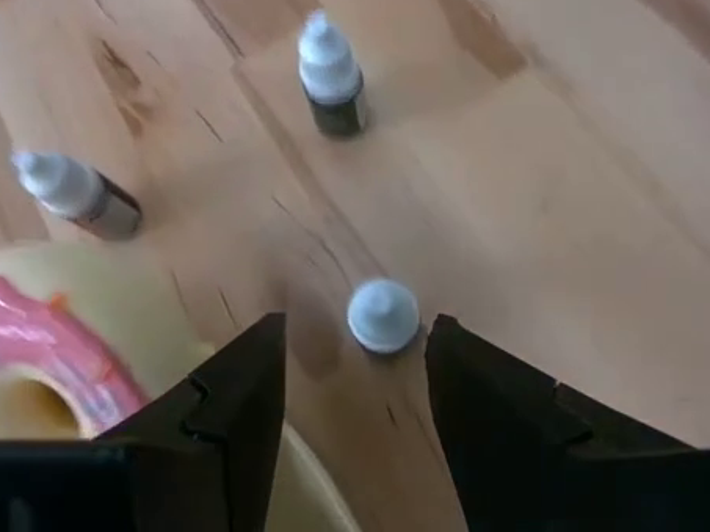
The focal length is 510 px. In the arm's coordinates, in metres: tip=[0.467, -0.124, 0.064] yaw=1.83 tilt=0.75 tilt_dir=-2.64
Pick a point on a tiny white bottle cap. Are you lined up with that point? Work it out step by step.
Tiny white bottle cap: at (383, 311)
Spot straight below the gripper: (387, 374)
Error right in the picture: about 0.002 m
Error up in the picture: about 0.013 m
Picture right, in the arm's axes = (cos(yaw), sin(yaw)) = (cos(1.83), sin(1.83)) = (-0.256, 0.967)
Picture up, in the arm's axes = (-sin(yaw), cos(yaw)) = (-0.967, -0.256)
Move = error right * picture right + error up * picture up = 0.002 * (-0.256, 0.967) + 0.013 * (-0.967, -0.256) = (-0.013, -0.001) m
New position = tip + move = (0.467, -0.124) + (-0.013, -0.001) = (0.454, -0.125) m
Length of the move = sqrt((-0.013)^2 + (-0.001)^2) = 0.013 m
Lined up (within 0.02 m)? 0.013 < 0.02, so yes
